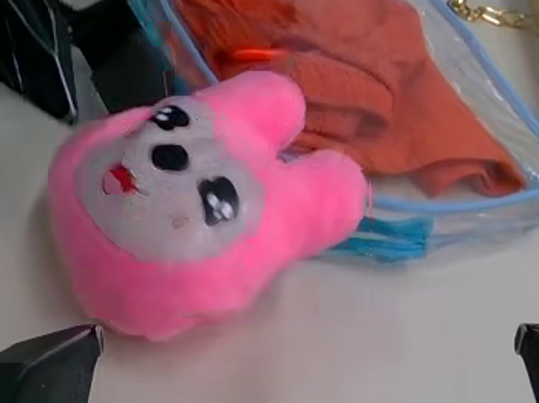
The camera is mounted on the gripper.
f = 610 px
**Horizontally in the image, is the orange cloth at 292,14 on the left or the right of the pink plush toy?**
right

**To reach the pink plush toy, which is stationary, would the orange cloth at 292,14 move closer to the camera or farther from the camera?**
closer

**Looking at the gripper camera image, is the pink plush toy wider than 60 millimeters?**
Yes

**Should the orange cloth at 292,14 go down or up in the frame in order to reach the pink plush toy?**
down

